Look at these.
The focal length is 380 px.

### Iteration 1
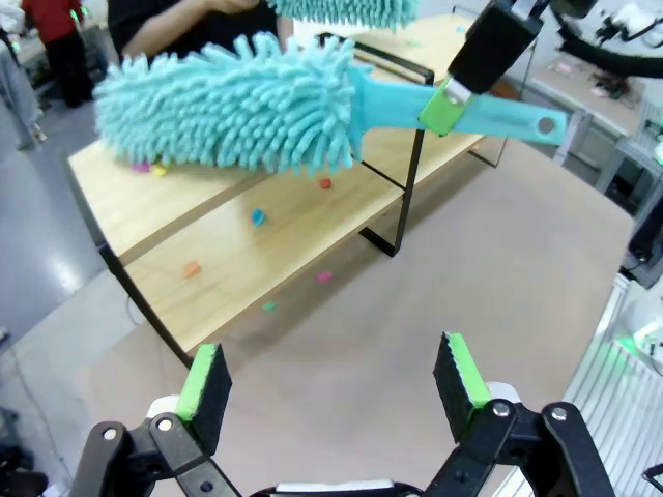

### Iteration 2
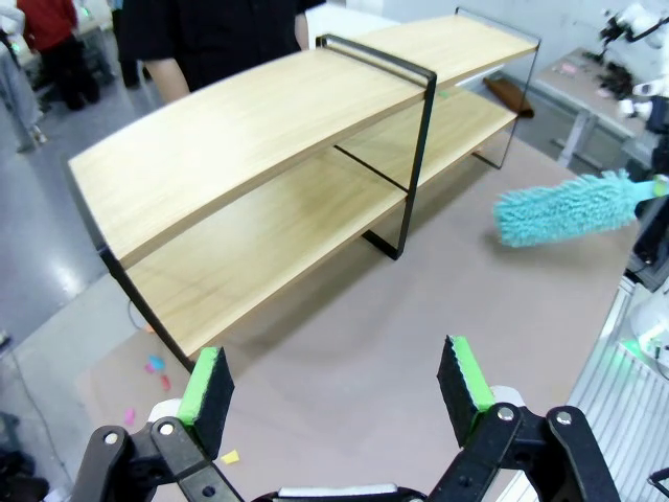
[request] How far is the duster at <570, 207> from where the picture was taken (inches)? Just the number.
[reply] 22.9
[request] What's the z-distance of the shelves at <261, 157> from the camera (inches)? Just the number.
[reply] 13.3
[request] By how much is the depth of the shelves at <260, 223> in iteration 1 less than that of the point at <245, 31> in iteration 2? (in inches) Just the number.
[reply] 8.7
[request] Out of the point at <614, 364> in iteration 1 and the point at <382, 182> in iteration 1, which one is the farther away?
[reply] point at <614, 364> in iteration 1
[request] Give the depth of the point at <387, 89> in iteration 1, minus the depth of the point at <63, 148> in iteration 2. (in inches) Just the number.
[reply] -81.8
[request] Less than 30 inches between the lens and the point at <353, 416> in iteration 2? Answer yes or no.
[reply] yes
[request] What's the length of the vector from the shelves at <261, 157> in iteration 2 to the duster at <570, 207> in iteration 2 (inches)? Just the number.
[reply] 21.5
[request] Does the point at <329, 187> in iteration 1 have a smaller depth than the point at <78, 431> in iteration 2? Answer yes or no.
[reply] yes
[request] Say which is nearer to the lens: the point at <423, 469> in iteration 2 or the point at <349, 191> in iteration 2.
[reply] point at <423, 469> in iteration 2
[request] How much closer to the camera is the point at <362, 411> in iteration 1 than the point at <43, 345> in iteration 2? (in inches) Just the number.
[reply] 33.1
